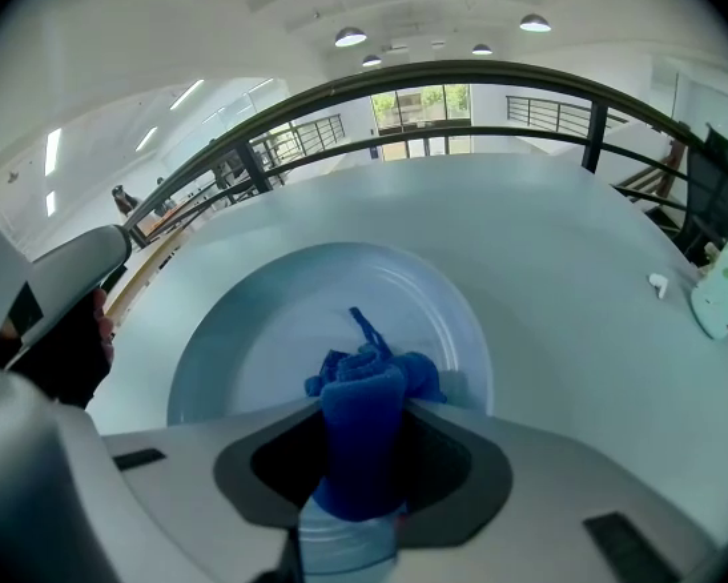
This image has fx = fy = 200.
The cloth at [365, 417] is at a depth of 7.7 cm.
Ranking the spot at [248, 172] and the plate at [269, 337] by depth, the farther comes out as the spot at [248, 172].
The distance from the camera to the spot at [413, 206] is 29.4 cm.
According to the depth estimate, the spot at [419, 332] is 14.8 cm from the camera.
